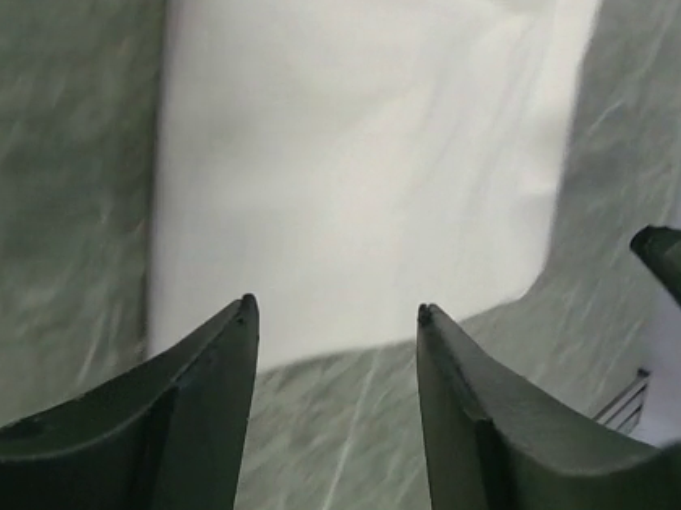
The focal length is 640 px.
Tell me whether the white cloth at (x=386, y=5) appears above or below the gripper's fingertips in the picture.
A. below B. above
B.

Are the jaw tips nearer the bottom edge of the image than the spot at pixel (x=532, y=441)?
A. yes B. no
B.

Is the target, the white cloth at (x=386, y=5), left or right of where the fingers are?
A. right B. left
A.

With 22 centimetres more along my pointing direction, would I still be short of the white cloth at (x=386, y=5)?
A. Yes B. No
B.

